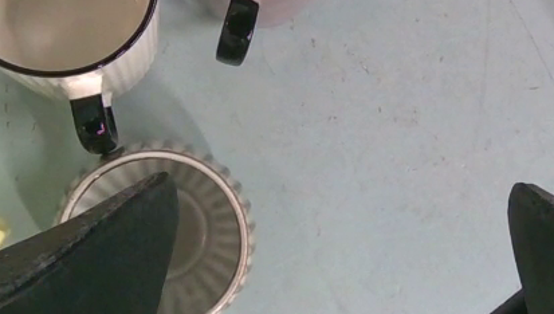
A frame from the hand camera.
### Where along the depth axis is the point at 235,193, counting from the camera?
28.4 cm

### What distance is there between the point at 235,193 and the point at 299,11?
13.0 cm

### How far back from the lens is the point at 319,70?
37.7 cm

### How far off is the point at 299,11 from whoever took this picture?
35.0 cm

### What distance is the point at 531,203 from the camera at?
12.5 cm

### For the point at 121,134 and the point at 32,273, whose distance to the camera is larger?
the point at 121,134

### How far off is the point at 173,294 from whoever took this picture?
28.3 cm

